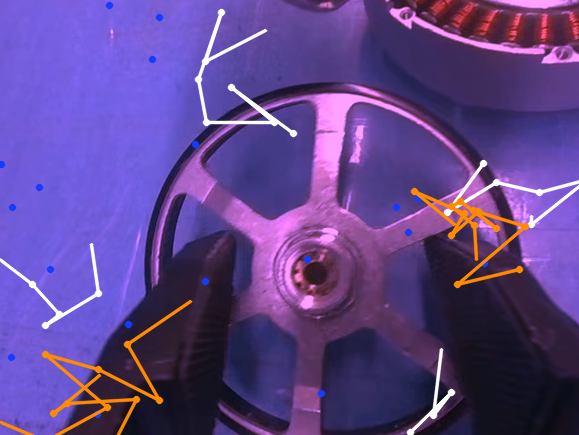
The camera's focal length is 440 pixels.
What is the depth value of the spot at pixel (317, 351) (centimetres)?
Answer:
10.2 cm
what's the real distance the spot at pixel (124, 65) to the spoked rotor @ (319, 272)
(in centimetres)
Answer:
11.7 cm
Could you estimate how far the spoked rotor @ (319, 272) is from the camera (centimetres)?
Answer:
9.9 cm
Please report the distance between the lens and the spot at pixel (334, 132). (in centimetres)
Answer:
10.6 cm
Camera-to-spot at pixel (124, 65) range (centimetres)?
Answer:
16.3 cm
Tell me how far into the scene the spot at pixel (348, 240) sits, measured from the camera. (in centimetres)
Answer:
9.9 cm
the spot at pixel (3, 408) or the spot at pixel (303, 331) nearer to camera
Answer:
the spot at pixel (303, 331)
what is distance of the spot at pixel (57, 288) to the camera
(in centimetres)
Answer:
14.5 cm
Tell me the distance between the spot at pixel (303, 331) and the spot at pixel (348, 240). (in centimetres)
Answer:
2.4 cm
